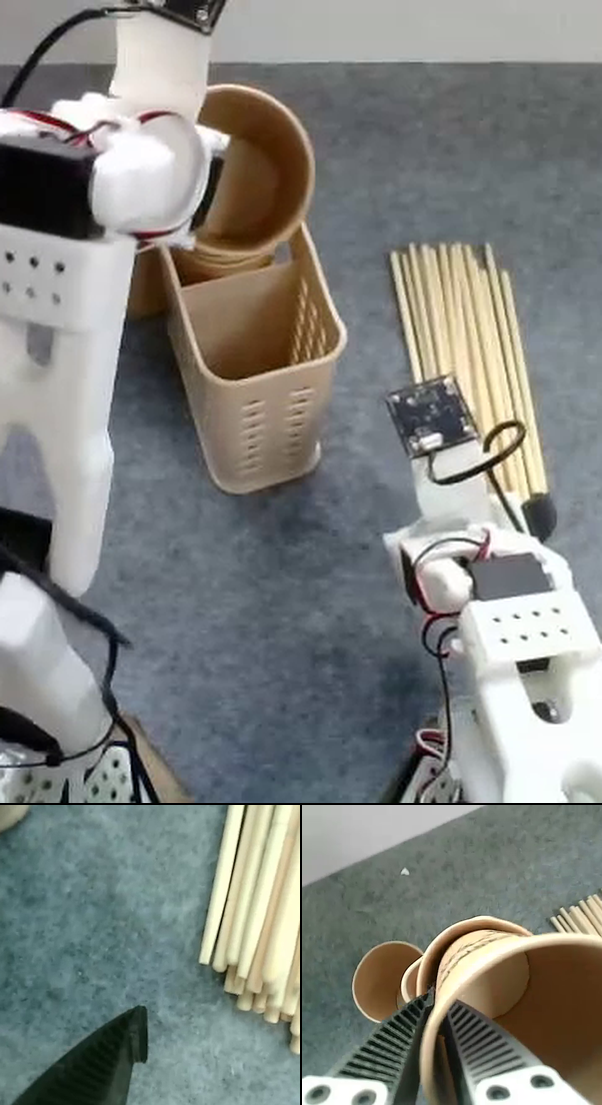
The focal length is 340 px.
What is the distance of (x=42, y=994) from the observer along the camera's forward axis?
0.13m

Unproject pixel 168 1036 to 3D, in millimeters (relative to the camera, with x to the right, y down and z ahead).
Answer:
(7, 31, 130)

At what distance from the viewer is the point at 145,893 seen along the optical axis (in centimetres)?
12.6

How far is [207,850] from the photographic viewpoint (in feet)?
0.41

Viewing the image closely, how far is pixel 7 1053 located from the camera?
0.420ft

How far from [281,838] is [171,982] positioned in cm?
6.3

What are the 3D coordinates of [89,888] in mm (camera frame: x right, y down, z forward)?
(-22, -24, 126)

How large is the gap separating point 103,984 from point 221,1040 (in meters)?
0.05

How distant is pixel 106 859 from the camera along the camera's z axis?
0.12 m

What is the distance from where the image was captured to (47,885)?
12.5 cm

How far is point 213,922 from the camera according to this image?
123 millimetres

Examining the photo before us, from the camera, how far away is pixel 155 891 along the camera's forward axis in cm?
12.7

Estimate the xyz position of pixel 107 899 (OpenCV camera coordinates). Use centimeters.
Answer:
(-1.5, -2.0, 12.6)

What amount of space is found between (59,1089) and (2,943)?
6.1cm

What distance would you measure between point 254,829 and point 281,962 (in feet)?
0.15

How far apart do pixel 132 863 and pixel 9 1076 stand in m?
0.09

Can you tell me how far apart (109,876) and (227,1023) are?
0.07m

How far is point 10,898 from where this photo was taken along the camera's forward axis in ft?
0.41
